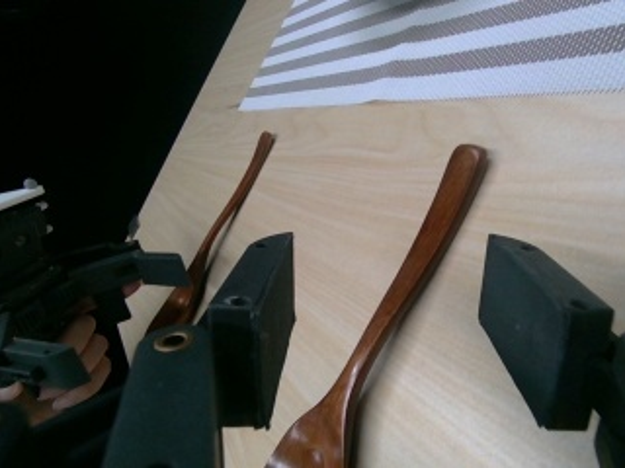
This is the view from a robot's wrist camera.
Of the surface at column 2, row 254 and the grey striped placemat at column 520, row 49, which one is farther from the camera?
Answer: surface at column 2, row 254
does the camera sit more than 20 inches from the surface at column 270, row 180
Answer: no
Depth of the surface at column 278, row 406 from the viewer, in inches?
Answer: 8.1
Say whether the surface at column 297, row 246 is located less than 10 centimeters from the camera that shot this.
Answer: no
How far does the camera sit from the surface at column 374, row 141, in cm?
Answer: 22.6
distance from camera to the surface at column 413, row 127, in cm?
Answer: 20.4
